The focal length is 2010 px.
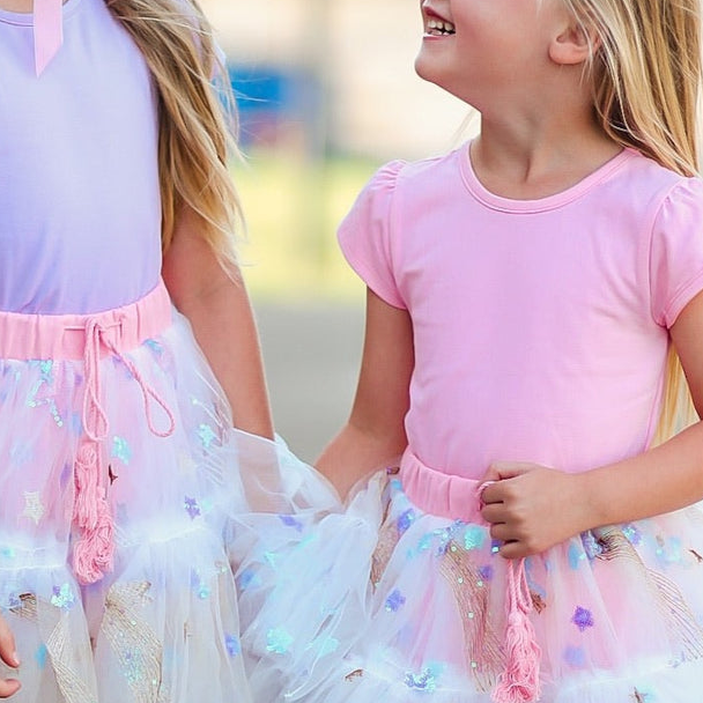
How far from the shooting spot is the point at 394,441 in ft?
7.42

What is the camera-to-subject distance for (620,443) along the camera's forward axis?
2.07 m

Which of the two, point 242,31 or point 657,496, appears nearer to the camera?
point 657,496

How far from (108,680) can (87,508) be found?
17 cm

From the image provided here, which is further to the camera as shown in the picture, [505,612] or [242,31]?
[242,31]

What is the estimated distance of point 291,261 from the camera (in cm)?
908

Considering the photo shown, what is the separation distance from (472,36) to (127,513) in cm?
61

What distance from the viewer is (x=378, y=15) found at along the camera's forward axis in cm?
2720

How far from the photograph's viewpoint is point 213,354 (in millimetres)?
2310

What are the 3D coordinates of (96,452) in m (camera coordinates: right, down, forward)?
(-0.26, 0.10, 2.06)

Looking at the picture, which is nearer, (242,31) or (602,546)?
(602,546)

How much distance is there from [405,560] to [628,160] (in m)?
0.47

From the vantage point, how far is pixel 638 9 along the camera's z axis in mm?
2074

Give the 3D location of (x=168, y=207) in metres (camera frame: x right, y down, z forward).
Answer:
(-0.21, -0.16, 2.28)

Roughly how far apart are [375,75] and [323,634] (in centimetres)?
1763

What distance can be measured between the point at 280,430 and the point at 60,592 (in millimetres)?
3589

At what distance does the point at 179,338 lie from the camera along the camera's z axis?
222 centimetres

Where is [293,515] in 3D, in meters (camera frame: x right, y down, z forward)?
(-0.06, 0.18, 2.21)

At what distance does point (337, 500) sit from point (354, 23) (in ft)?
77.8

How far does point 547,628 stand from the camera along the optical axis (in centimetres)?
203

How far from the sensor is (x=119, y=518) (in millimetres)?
2079
